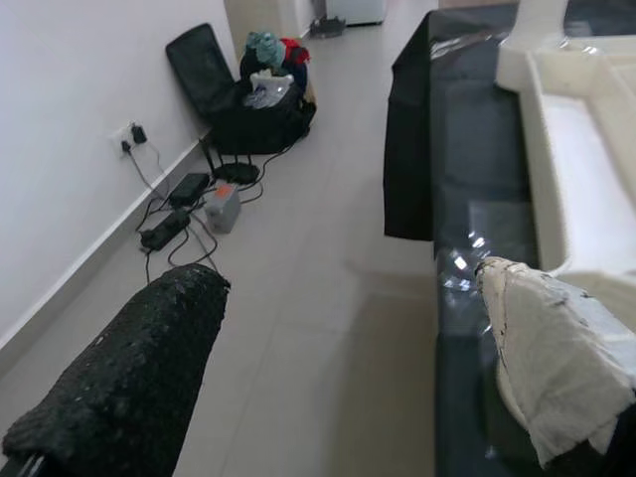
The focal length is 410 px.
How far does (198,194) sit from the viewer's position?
157.4 centimetres

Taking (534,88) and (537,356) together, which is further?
(534,88)

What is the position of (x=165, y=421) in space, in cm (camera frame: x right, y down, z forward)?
(-2.6, 3.0, 6.6)

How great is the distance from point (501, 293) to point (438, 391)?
0.338 ft

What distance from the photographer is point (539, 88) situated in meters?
0.304

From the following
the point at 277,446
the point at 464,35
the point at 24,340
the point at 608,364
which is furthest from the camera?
the point at 24,340

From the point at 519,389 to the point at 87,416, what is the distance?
0.250 ft

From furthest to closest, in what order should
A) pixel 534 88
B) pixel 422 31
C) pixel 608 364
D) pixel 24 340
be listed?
pixel 24 340 > pixel 422 31 > pixel 534 88 > pixel 608 364

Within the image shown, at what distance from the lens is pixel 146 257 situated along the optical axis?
134.5 cm

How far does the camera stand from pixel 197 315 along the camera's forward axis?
0.082m

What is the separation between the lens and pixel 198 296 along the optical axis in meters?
0.085

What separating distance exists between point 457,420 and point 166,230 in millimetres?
1380

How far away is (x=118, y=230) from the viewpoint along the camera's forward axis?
4.626 ft

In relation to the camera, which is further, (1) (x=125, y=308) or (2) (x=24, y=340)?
(2) (x=24, y=340)

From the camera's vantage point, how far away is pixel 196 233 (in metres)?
1.415

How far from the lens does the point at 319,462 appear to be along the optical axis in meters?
0.799

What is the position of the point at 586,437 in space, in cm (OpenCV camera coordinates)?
(4.0, 3.1, 6.2)

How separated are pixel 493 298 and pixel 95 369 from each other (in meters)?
0.081

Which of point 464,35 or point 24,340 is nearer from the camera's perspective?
point 464,35

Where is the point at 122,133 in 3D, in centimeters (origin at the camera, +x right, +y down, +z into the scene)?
(-71.9, -37.0, 141.9)

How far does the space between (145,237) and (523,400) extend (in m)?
1.457

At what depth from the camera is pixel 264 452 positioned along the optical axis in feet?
2.698
